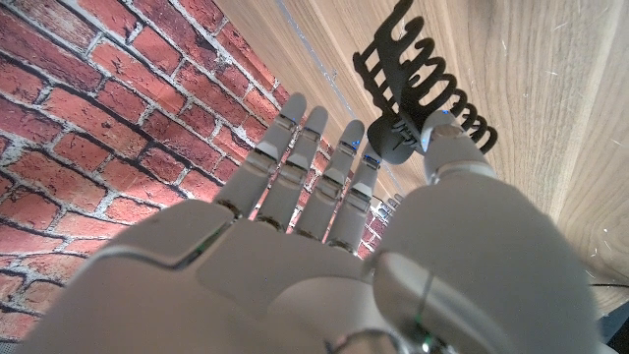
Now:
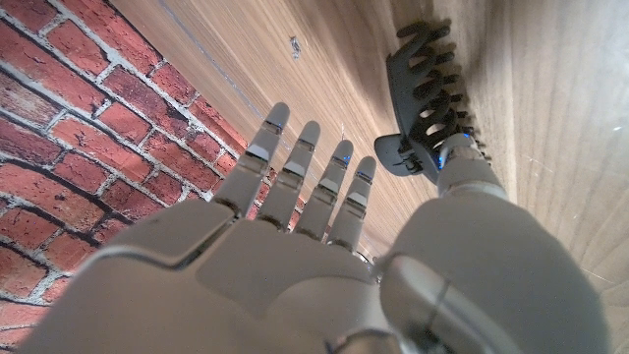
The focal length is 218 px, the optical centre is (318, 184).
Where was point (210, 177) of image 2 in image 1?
[240, 112]
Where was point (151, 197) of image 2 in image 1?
[188, 129]
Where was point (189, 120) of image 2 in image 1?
[217, 51]
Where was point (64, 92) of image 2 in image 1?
[98, 13]
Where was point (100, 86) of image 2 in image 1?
[131, 6]
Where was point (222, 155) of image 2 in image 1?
[250, 91]
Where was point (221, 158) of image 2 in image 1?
[249, 94]
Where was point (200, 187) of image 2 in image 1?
[232, 122]
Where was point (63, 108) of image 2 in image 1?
[99, 31]
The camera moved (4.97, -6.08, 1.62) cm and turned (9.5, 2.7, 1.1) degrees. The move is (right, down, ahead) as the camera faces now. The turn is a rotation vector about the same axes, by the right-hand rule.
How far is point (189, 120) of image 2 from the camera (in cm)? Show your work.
Same point in image 1: (217, 51)
Lens distortion: small, but non-square pixels can throw off triangulation
Depth by eye ≈ 58.6 cm
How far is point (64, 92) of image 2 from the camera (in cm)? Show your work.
Same point in image 1: (98, 13)
Lens distortion: small, but non-square pixels can throw off triangulation
Depth by eye ≈ 44.1 cm
